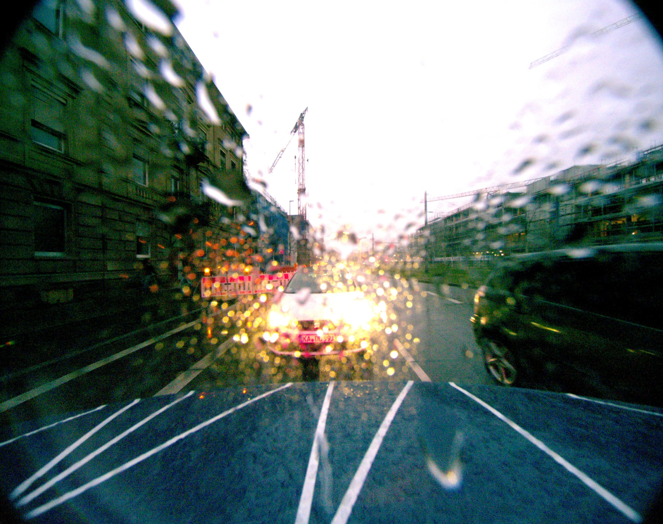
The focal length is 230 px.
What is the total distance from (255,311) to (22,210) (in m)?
7.95

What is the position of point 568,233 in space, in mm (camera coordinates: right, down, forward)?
(44943, -5794, 44311)

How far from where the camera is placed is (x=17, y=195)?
22.8 feet

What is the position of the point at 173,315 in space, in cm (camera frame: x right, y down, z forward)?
(-531, 168, 777)

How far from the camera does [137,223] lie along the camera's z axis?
11382mm

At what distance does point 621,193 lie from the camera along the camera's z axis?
37.6 m

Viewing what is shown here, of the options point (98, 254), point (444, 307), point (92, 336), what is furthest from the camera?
point (98, 254)

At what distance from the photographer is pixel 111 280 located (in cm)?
968

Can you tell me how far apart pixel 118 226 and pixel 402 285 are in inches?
568

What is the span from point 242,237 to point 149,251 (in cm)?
1193

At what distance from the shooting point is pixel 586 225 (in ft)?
147

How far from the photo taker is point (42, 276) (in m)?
7.52

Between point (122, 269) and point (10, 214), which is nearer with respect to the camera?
point (10, 214)

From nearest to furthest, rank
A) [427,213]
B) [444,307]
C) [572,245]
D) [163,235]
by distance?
[444,307], [163,235], [427,213], [572,245]

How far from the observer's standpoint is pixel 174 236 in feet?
48.4

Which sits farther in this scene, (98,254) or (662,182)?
(662,182)

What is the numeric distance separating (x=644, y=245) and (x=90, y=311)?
64.4 meters

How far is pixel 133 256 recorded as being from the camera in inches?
427

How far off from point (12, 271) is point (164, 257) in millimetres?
5967

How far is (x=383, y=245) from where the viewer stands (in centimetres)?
5244

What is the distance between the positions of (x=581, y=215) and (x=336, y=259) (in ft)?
163

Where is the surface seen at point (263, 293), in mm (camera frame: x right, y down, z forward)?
(-3369, 1377, 11237)

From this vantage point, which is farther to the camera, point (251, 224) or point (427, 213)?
point (427, 213)
